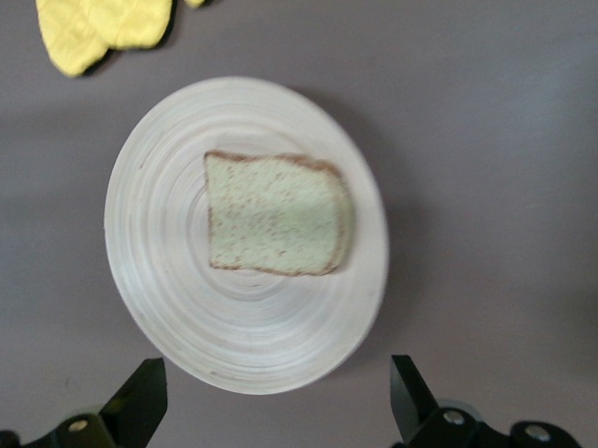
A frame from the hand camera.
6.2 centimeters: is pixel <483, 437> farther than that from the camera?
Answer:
Yes.
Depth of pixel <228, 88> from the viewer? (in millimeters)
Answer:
342 millimeters.
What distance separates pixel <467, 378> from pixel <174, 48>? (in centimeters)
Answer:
44.0 centimeters.
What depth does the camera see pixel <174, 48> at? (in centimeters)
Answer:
40.3 centimeters.
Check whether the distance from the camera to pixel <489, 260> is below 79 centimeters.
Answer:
Yes.
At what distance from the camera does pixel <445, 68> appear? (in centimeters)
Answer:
31.5 centimeters.
